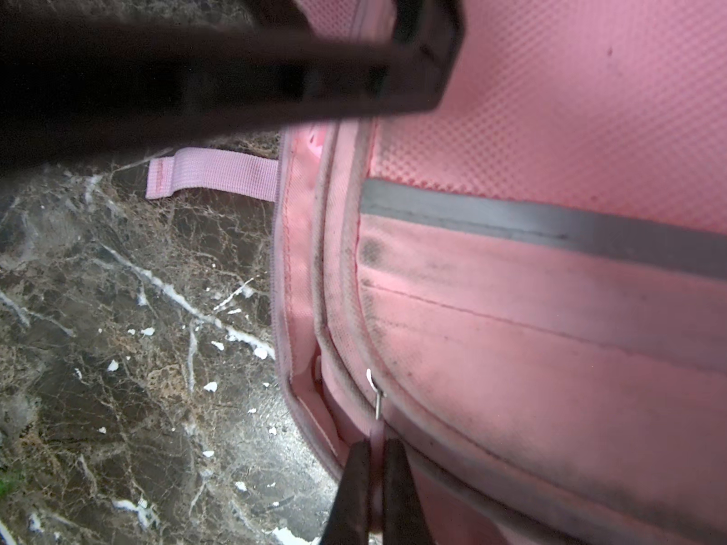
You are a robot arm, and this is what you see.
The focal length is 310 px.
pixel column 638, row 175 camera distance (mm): 67
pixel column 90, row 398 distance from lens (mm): 198
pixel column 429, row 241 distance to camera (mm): 77
